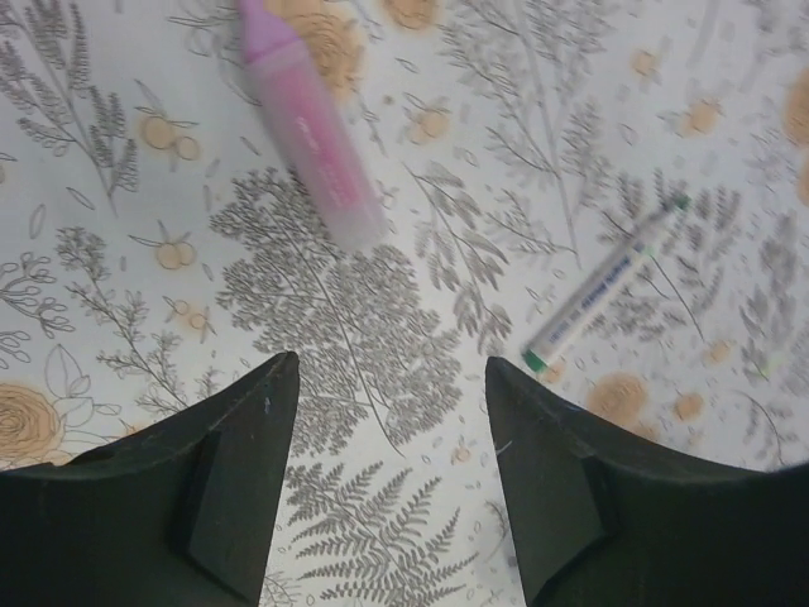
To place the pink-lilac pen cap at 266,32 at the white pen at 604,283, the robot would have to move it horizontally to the right in the image.
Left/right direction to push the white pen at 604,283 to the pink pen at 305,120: left.
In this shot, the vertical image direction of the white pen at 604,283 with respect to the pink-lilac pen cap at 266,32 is down.
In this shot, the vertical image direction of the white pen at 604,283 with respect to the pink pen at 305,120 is down.
